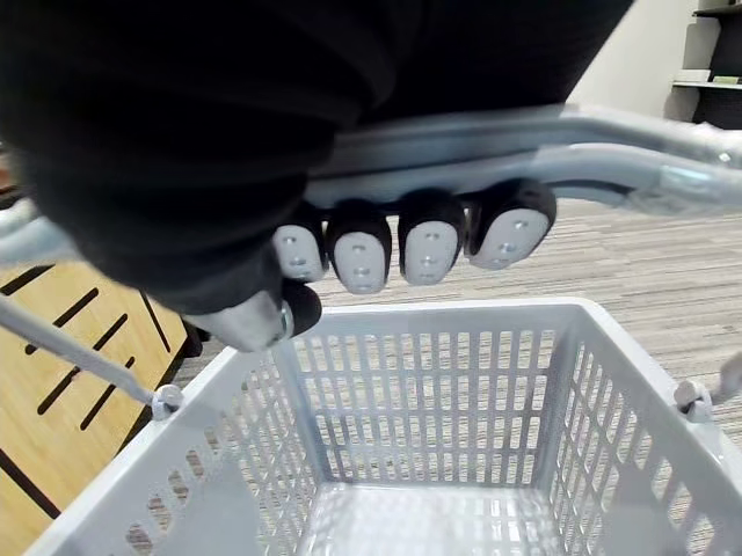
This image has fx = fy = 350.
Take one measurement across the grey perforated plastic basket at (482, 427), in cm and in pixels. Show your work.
Real size ≈ 25.6 cm
Edges: (144, 429), (713, 426)
Apparent size = √((713 - 144)² + (429 - 426)²) = 569 px
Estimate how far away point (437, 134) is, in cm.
7.4
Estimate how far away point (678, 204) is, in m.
0.08
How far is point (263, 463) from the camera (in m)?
0.27
